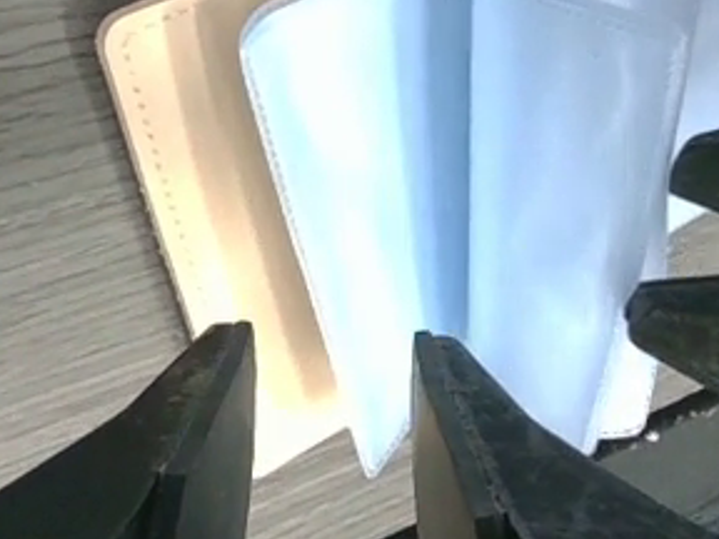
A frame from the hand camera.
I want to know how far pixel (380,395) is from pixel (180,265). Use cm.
About 6 cm.
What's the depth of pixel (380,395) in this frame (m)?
About 0.22 m.
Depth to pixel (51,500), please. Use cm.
About 8 cm.
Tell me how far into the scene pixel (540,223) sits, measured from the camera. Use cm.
About 18 cm.
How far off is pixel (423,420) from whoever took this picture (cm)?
About 12 cm.
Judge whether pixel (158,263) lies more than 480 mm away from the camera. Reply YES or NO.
NO.
